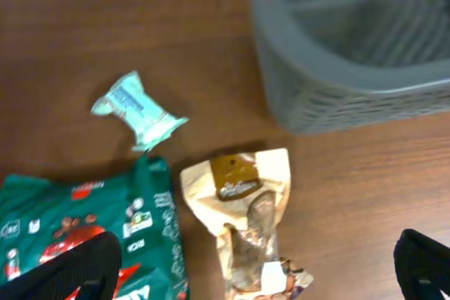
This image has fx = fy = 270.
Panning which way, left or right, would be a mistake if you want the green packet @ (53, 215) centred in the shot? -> right
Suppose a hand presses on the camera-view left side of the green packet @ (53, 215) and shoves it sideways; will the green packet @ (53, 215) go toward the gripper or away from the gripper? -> toward the gripper
